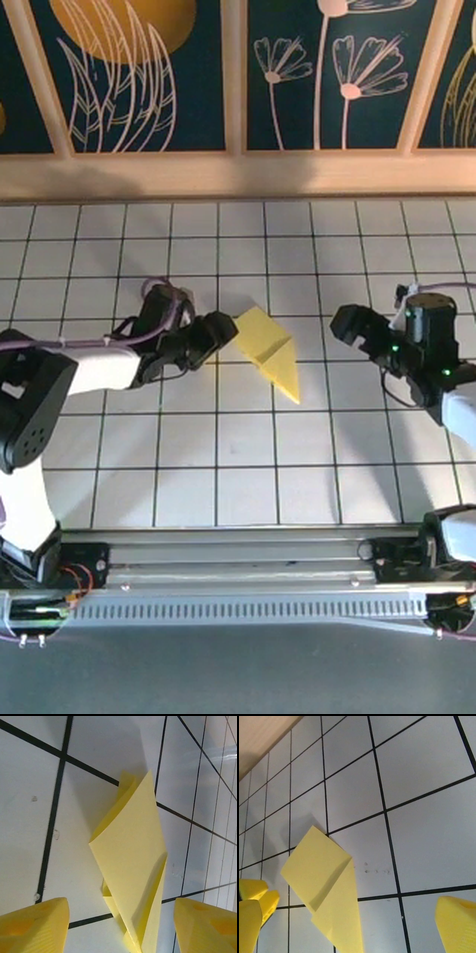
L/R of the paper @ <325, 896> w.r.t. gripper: Left
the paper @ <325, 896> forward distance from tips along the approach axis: 0.14 metres
